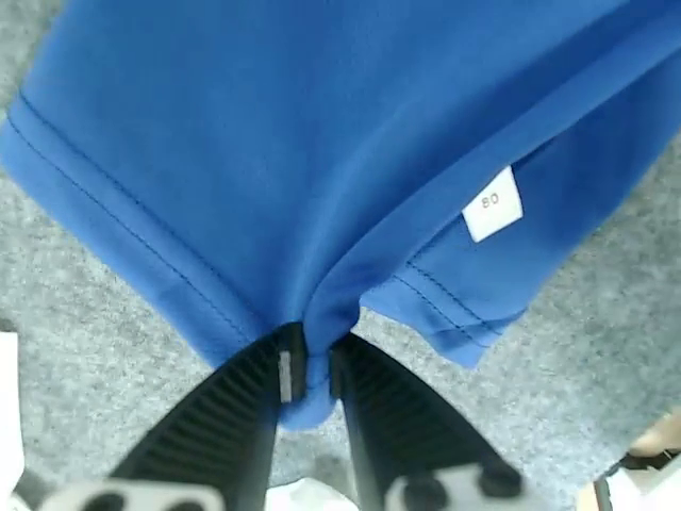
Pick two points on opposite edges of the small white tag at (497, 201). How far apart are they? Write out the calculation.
True span ≈ 1.8 cm
Opposite edges: (465, 220), (517, 190)
Span in the image = √((517 − 465)² + (220 − 190)²) = 60 px
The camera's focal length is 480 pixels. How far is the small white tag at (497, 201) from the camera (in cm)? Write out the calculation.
Depth = focal length × true span ÷ span in the image = 480 × 1.8 ÷ 60 = 14.4 cm
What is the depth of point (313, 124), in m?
0.133
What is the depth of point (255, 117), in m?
0.132
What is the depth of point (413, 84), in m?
0.130
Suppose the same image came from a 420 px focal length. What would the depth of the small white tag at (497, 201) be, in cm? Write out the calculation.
Depth = focal length × true span ÷ span in the image = 420 × 1.8 ÷ 60 = 12.6 cm
